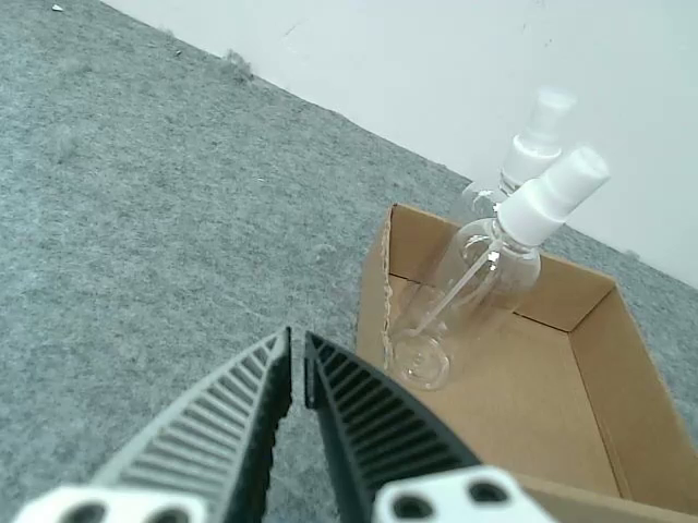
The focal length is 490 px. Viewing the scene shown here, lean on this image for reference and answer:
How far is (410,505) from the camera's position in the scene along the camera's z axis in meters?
0.075

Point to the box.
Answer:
[589, 328]
